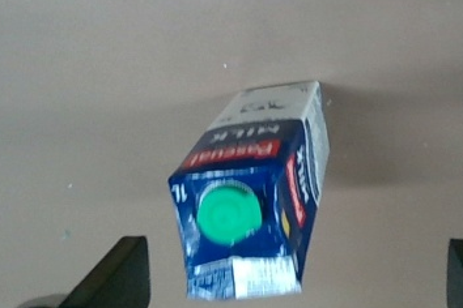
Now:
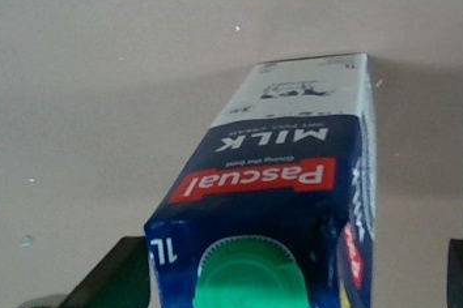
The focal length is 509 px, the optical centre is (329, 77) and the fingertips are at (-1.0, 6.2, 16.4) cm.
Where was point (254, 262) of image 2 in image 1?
[231, 197]
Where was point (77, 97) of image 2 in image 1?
[106, 120]
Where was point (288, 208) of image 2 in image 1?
[251, 168]
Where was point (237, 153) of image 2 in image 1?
[222, 142]
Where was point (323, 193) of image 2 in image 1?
[271, 159]
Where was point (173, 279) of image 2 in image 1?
[184, 209]
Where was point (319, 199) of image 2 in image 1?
[269, 162]
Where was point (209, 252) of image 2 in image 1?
[206, 192]
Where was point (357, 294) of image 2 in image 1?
[299, 228]
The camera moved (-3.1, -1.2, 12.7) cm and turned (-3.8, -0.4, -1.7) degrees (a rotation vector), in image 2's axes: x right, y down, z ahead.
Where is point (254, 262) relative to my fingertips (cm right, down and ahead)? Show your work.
Match in image 1: (231, 197)
Lens distortion: small
Without the rotation = (231, 197) rotated by (3.8, 0.4, 1.7) degrees = (233, 159)
Disparity in y = 159 - 262 = -103 px
Pixels from centre = 159 - 77 = 82 px
Depth = (focal length * move down - pixels from centre * move ahead) / disparity = (509 * (-1.2) - 82 * 12.7) / (-103) = (-610.8 - 1041.4) / (-103) = -1652.2 / (-103) = 16.0 cm
Right of the camera = (x - centre x) * depth / focal length = (254 - 329) * 16.0 / 509 = -2.4 cm
Down from the camera = (y - centre y) * depth / focal length = (262 - 77) * 16.0 / 509 = 5.8 cm
From the fingertips = (right, down, depth) - fingertips = (-2.4, 5.8, 16.0) - (-1.0, 6.2, 16.4) = (-1.4, -0.4, -0.4) cm
Between the fingers? yes
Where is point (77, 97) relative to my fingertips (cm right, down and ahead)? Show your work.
Match in image 1: (106, 120)
Lens distortion: small
Without the rotation = (106, 120) rotated by (3.8, 0.4, 1.7) degrees = (110, 80)
Disparity in x = 110 - 77 = 33 px
Pixels from centre = 110 - 329 = -219 px
Depth = (focal length * move right - pixels from centre * move ahead) / disparity = (509 * (-3.1) - (-219) * 12.7) / 33 = (-1577.9 - (-2781.3)) / 33 = 1203.4 / 33 = 36.5 cm
Right of the camera ~ -18.2 cm
Down from the camera ~ 1.4 cm
From the fingertips = (right, down, depth) - fingertips = (-18.2, 1.4, 36.5) - (-1.0, 6.2, 16.4) = (-17.2, -4.8, 20.1) cm
Between the fingers? no
